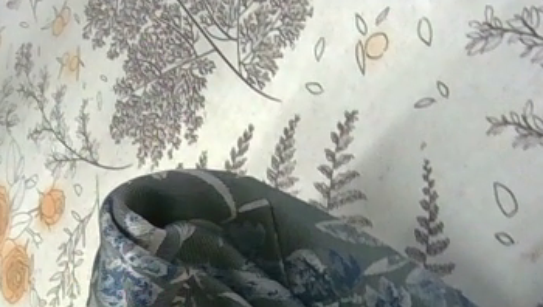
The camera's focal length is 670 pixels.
- Depth to the spot at pixel (235, 203), please. Give it in metres.
- 0.150m from the camera.
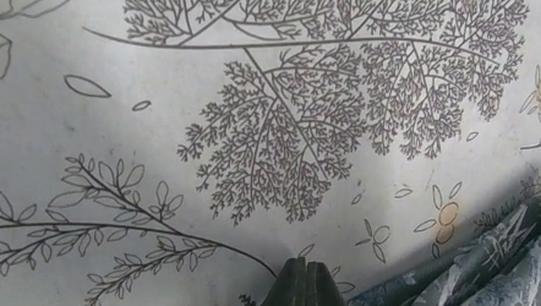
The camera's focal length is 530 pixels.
- Depth to the spot at pixel (34, 114), please. Give it in metres.
- 0.103m from the camera.
